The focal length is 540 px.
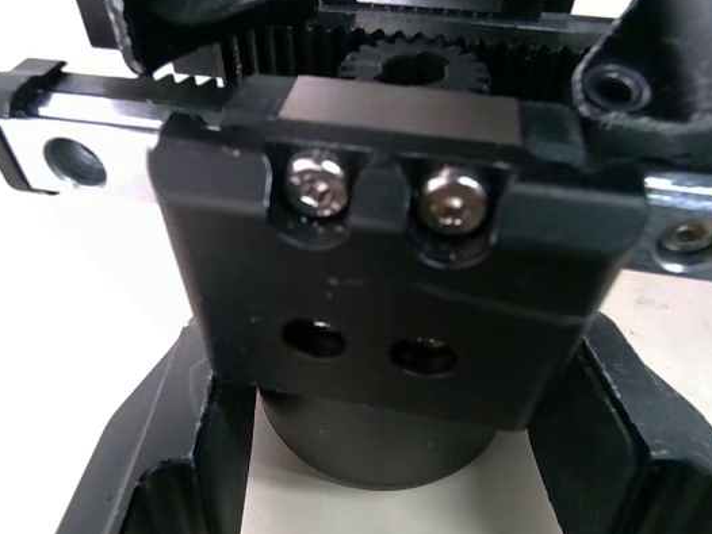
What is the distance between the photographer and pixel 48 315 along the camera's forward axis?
0.109 m

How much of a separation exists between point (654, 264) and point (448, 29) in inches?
1.34

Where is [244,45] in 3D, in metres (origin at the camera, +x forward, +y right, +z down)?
(0.062, -0.013, -0.026)

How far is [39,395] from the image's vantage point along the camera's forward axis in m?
0.097

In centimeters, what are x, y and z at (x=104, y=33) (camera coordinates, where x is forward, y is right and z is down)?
(6.0, -2.9, -2.7)

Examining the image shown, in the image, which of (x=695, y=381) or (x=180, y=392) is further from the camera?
(x=695, y=381)

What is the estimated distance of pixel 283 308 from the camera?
51 mm

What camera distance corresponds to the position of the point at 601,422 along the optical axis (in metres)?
0.064

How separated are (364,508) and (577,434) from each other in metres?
0.037

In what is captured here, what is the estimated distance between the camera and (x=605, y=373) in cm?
6.5

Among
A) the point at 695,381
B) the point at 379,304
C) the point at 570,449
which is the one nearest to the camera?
the point at 379,304

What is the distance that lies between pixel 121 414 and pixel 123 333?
0.047 metres

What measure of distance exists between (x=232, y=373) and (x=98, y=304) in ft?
0.224

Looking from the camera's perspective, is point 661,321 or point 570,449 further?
point 661,321

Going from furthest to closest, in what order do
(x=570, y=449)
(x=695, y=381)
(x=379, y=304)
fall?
(x=695, y=381) > (x=570, y=449) > (x=379, y=304)

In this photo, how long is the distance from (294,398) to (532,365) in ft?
0.118

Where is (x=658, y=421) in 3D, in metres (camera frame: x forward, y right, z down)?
(0.060, 0.034, 0.017)

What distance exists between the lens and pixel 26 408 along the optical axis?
9.5cm

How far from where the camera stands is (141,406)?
6.4 centimetres

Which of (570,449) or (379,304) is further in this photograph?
(570,449)

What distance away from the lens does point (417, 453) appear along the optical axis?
0.253ft

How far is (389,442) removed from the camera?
0.075 meters

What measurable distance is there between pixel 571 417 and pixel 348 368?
0.113 feet
